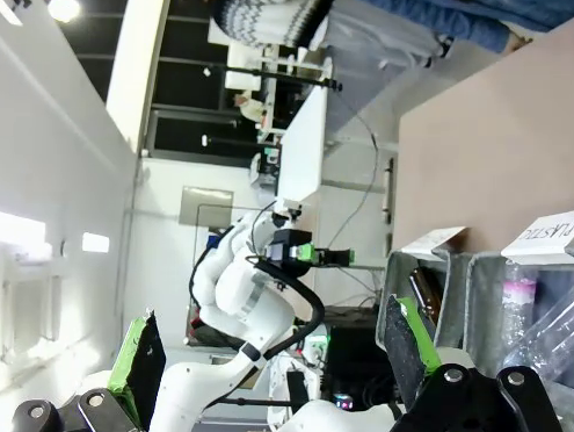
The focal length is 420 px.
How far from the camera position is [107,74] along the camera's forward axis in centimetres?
508.7

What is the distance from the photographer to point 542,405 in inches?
3.25

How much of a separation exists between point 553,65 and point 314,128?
1.549m

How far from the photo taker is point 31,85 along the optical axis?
2.267 m

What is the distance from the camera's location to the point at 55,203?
2859 mm

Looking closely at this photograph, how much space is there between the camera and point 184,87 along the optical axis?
5.658 meters

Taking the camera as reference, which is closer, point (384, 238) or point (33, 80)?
point (33, 80)

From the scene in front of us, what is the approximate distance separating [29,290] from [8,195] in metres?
0.701

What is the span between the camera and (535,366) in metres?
0.535

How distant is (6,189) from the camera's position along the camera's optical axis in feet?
6.811

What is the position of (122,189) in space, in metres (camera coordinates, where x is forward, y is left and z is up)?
(4.911, 2.003, 0.321)

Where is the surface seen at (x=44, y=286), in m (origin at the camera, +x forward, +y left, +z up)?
(2.672, 1.729, -0.507)

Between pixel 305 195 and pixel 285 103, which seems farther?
pixel 285 103

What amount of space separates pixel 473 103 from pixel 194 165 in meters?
4.939

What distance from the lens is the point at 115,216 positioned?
4.671 meters

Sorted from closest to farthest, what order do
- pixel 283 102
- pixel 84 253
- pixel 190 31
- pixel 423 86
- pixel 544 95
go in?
pixel 544 95
pixel 423 86
pixel 84 253
pixel 283 102
pixel 190 31

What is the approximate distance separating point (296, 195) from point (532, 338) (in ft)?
5.833

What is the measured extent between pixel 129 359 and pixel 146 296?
5.256 meters

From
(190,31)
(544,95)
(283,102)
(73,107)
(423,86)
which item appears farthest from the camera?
(190,31)

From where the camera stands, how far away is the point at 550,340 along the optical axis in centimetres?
52.0

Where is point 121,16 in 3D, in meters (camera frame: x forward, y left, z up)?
(5.232, 2.300, 2.829)

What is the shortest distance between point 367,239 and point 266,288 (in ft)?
6.923

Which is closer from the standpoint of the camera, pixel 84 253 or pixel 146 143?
pixel 84 253
